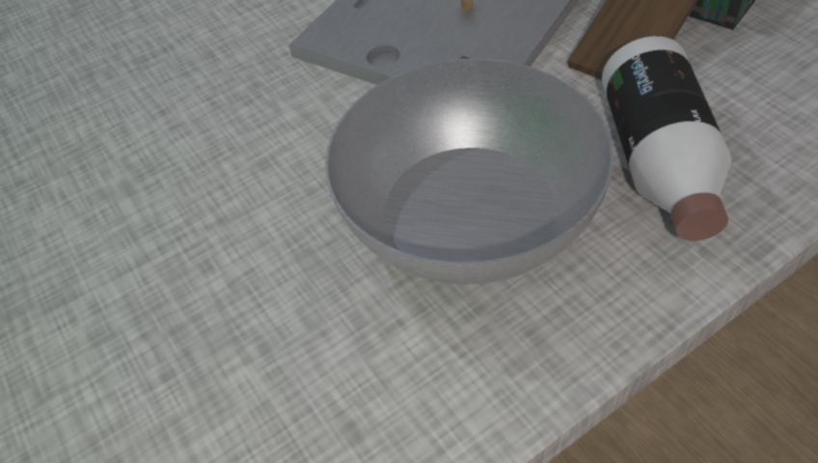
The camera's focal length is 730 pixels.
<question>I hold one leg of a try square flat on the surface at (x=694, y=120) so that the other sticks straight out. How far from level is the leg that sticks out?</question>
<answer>79°</answer>
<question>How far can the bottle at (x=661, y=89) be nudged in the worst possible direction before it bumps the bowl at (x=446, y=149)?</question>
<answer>2.3 centimeters</answer>
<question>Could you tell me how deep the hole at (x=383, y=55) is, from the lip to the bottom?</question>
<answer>0.6 centimeters</answer>
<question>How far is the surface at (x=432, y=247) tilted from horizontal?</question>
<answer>0°</answer>
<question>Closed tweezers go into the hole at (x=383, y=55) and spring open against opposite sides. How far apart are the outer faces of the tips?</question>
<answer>2.8 centimeters</answer>
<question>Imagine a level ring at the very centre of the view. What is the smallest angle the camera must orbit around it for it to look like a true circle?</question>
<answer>39°</answer>
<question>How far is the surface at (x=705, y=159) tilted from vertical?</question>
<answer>56°</answer>
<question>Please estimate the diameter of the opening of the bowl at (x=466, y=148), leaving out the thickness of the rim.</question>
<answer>17.2 centimeters</answer>
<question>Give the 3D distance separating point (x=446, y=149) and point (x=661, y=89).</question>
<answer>15.1 centimeters</answer>
